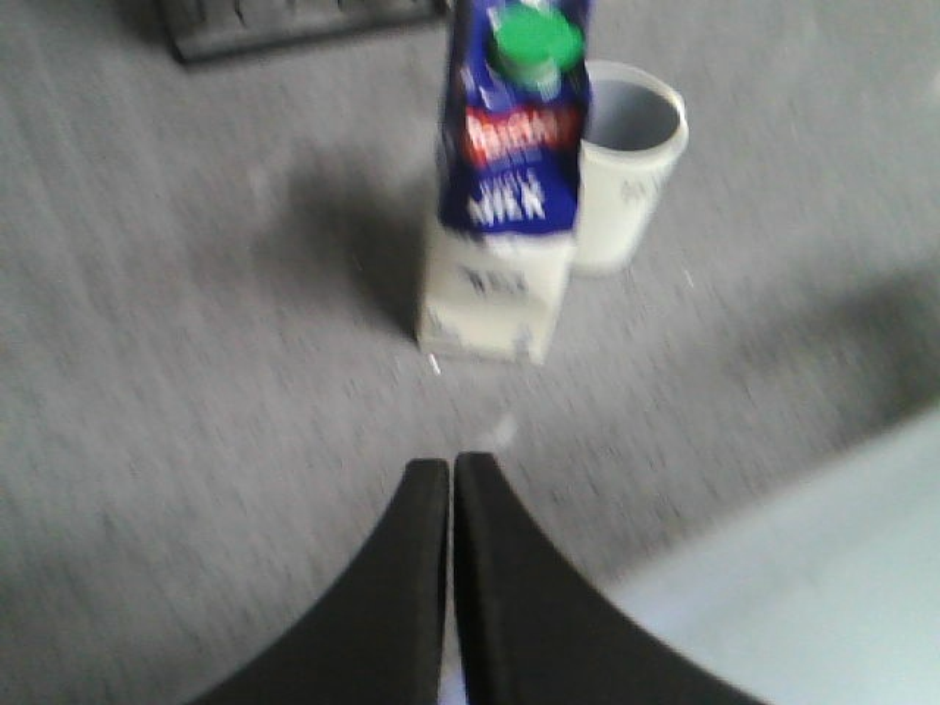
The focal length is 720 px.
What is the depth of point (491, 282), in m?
0.367
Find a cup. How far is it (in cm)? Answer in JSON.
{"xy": [635, 140], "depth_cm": 46.3}
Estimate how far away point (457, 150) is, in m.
0.307
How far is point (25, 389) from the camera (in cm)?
38.6
